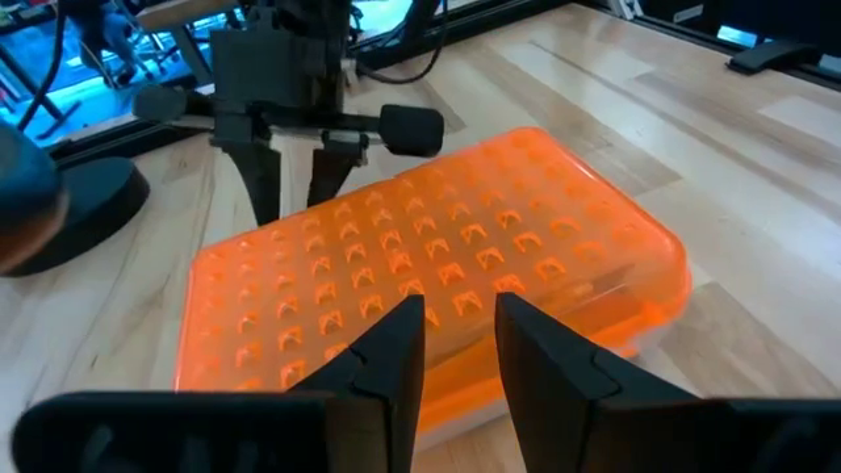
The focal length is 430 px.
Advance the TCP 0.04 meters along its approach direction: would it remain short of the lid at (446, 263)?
yes

